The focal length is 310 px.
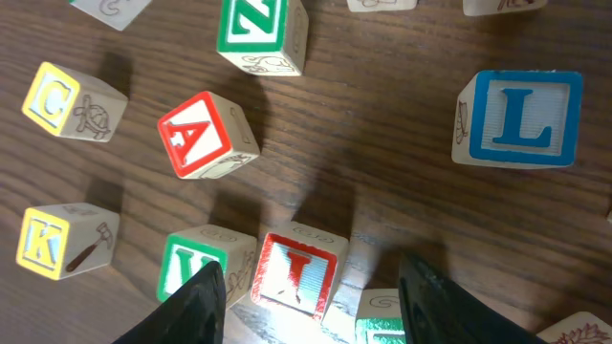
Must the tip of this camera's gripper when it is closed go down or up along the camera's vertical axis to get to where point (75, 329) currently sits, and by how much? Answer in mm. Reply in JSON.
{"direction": "down", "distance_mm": 61}

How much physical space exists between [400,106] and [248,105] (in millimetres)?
74

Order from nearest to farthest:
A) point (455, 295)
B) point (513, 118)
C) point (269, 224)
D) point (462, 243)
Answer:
point (455, 295) < point (513, 118) < point (462, 243) < point (269, 224)

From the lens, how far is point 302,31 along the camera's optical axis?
142 millimetres

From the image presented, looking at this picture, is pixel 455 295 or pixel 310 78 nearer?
pixel 455 295

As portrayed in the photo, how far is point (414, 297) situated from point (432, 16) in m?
0.12

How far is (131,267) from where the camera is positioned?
0.17 meters

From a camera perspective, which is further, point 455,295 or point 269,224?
point 269,224

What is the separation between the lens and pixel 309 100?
14.9cm

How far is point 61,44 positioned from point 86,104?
0.07 m

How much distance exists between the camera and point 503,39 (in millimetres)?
128

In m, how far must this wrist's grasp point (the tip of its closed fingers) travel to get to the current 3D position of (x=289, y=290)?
0.03

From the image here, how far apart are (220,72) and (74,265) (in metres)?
0.12

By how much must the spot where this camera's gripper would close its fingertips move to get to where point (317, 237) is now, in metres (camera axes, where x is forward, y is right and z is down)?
(0.035, 0.006, -0.007)

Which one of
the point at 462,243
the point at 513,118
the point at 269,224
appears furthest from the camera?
the point at 269,224

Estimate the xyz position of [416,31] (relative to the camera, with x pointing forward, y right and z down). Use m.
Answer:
(0.137, 0.050, -0.062)

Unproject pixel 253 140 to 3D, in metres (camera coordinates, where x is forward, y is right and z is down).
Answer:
(0.152, -0.024, -0.015)

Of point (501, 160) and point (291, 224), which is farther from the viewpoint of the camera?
point (291, 224)

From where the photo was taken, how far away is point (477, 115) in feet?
0.34

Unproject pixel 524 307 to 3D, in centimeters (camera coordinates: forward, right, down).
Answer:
(12.3, 8.9, 5.5)

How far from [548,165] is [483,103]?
2.8 centimetres

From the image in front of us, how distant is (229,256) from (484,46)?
0.14 meters

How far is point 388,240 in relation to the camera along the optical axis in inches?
5.44

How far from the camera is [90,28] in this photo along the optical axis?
0.616ft

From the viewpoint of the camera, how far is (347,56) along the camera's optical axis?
0.476 feet

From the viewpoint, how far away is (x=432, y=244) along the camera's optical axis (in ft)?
0.44

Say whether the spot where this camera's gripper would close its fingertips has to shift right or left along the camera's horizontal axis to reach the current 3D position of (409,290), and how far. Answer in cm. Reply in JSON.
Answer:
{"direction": "right", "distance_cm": 3.0}
